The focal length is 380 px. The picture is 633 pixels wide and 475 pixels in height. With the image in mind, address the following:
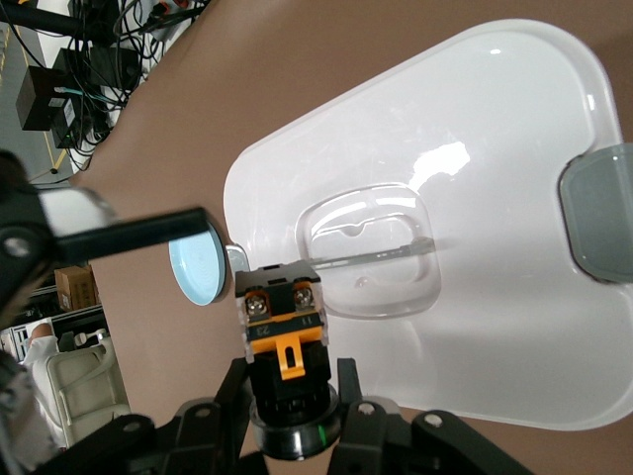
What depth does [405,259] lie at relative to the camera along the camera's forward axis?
0.267 meters

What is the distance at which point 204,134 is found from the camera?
683mm

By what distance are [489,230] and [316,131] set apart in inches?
5.92

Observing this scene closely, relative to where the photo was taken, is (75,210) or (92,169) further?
(92,169)

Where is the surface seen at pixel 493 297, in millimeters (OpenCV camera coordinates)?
(105, 35, 230)

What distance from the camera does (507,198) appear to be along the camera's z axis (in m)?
0.215

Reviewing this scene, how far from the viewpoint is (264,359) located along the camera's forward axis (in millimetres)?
131

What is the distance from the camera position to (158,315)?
94.9cm

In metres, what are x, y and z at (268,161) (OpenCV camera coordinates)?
(-0.045, -0.070, 0.346)

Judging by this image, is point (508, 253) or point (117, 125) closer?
point (508, 253)

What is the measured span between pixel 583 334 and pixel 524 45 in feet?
0.508

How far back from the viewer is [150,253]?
0.923m

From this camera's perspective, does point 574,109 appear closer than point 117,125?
Yes

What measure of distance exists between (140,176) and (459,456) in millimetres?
936

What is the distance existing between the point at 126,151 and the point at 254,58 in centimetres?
52.1

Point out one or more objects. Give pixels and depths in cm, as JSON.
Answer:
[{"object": "orange switch", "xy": [282, 317], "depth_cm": 13.4}]

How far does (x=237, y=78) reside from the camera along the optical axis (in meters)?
0.595

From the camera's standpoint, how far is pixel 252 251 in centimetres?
38.3
